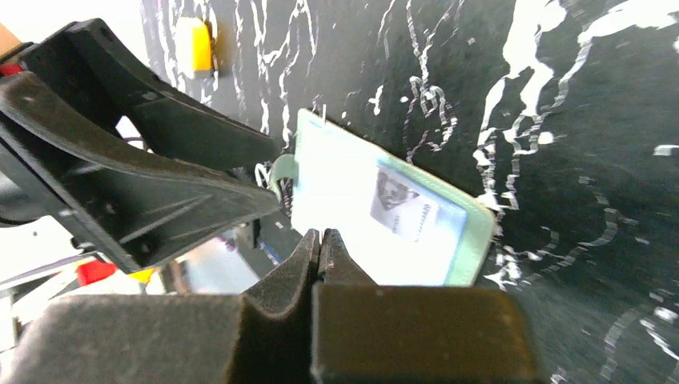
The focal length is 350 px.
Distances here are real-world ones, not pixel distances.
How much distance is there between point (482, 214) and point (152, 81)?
190 millimetres

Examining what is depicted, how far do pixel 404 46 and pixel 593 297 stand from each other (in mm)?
139

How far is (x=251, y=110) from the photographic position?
1.047 ft

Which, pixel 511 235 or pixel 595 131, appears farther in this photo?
pixel 511 235

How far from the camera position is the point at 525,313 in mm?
162

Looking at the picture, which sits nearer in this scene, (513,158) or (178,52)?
(513,158)

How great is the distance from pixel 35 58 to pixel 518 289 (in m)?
0.24

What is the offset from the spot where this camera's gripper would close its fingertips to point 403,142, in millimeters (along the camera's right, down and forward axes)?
(42, -47, 41)

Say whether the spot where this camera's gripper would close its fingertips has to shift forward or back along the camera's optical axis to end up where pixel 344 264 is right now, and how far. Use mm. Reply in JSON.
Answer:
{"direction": "back", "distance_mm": 49}

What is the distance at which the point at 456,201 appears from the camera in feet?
0.55

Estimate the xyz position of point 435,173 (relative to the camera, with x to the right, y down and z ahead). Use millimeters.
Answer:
(49, -12, 180)

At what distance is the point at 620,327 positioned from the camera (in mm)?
132

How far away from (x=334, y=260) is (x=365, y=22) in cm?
14.3

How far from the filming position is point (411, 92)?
0.18m

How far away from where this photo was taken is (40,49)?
15.2cm

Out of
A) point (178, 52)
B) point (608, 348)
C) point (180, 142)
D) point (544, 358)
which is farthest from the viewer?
point (178, 52)

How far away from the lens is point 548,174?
0.14 meters

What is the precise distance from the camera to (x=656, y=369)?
12.6cm

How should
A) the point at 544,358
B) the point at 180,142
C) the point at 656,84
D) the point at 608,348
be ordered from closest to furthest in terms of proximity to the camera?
the point at 656,84 → the point at 608,348 → the point at 544,358 → the point at 180,142

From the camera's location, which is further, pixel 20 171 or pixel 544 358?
pixel 544 358

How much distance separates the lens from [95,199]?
15.6 cm

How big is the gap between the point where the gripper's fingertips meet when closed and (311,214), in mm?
122

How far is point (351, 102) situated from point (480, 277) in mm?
123

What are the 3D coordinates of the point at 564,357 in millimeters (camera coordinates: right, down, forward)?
(99, 71, 152)

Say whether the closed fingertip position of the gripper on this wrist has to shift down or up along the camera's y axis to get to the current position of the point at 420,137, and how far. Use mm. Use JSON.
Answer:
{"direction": "up", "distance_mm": 48}

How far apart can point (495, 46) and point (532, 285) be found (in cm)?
10.4

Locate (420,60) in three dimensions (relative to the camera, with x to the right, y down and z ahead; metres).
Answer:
(0.039, -0.066, 0.168)
